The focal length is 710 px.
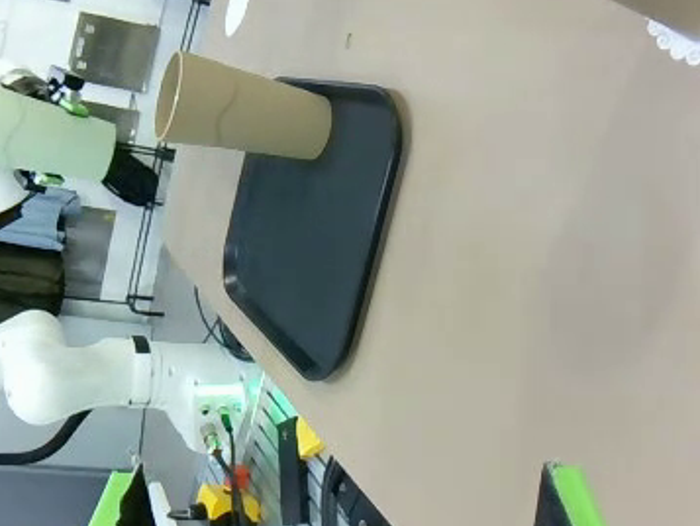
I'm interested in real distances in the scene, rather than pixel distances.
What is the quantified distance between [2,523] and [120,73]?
337.7 centimetres

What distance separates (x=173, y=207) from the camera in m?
1.178

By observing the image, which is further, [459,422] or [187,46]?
[187,46]

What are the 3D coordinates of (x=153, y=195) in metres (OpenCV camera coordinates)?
(-1.228, -0.430, 4.330)

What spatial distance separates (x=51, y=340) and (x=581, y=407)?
0.854 m

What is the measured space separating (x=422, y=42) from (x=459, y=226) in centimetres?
17.2

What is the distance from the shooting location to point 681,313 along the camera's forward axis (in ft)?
1.057

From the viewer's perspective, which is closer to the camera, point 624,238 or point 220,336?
point 624,238

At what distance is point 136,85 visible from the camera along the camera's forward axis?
416.8 centimetres

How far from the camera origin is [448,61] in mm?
525

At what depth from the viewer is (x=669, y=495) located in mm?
309

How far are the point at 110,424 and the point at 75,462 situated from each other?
37.7cm

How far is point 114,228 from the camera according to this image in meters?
4.366

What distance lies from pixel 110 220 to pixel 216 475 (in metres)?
3.531

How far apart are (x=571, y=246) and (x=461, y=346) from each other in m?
0.112

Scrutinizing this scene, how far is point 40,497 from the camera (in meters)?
4.716

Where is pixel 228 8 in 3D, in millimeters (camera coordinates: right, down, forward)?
(-192, -407, 1075)

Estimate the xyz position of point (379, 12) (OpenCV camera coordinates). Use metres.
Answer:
(0.028, -0.233, 0.633)

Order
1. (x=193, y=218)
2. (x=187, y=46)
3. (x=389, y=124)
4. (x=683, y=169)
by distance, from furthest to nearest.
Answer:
1. (x=187, y=46)
2. (x=193, y=218)
3. (x=389, y=124)
4. (x=683, y=169)

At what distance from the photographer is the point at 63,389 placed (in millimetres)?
975

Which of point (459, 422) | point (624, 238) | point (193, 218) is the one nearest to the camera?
point (624, 238)

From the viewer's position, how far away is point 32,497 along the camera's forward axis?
469.1 centimetres

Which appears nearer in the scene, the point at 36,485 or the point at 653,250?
the point at 653,250
